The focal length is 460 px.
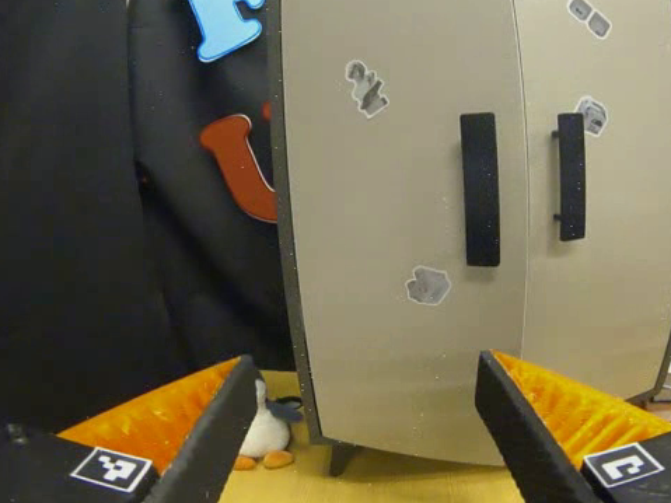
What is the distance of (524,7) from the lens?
0.329 meters

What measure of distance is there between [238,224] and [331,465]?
68.4 cm

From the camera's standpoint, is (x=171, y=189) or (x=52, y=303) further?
(x=171, y=189)

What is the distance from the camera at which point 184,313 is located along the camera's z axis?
1.192m

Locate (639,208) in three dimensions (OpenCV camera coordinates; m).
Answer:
(0.325, -0.038, 0.409)

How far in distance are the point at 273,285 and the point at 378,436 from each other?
67.1cm

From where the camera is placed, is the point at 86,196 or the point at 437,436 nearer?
the point at 437,436

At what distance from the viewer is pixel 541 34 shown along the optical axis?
1.112 feet

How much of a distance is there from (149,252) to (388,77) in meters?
0.880

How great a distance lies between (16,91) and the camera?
64.3cm

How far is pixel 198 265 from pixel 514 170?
936 millimetres

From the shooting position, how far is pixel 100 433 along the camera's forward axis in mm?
96

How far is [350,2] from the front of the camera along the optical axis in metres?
0.384

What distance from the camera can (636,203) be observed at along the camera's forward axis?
407 millimetres

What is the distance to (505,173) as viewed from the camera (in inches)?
14.75

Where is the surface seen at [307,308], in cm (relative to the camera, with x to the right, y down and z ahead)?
(-3.2, 7.5, 51.5)

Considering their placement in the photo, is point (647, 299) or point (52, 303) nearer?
point (647, 299)

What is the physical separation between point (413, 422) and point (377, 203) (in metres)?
0.305

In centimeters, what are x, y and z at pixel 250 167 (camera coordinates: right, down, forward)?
(-20.6, -22.1, 105.2)

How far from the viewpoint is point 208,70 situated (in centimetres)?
98.1

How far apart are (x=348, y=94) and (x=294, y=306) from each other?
27.2 cm

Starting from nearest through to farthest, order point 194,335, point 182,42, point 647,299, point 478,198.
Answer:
point 478,198 → point 647,299 → point 182,42 → point 194,335

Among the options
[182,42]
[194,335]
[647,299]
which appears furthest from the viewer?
[194,335]
